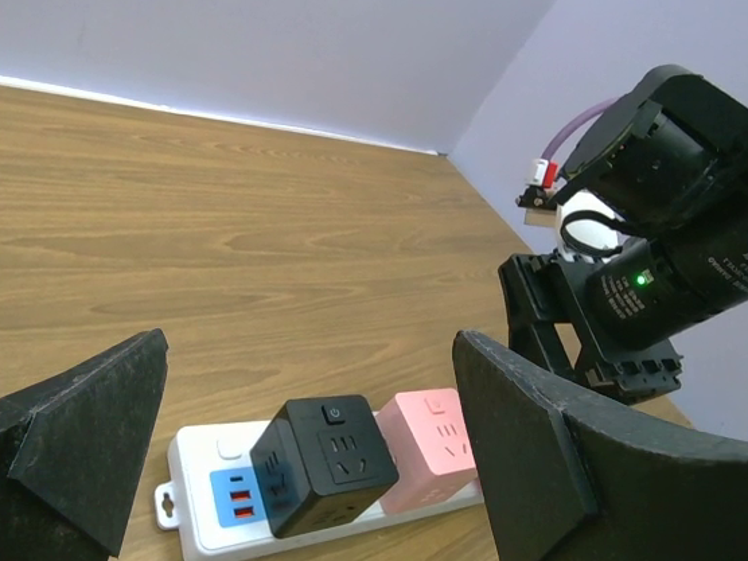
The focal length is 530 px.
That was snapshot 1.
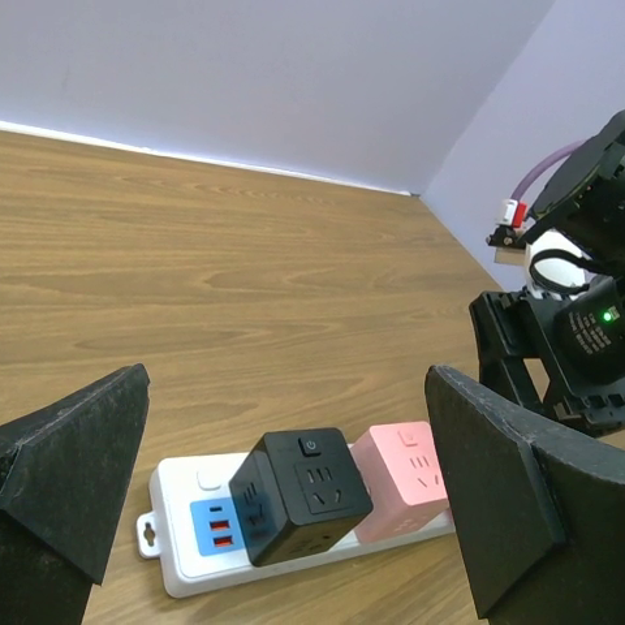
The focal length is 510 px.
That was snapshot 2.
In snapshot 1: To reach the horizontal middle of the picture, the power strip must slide right.
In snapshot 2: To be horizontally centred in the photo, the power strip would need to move right.
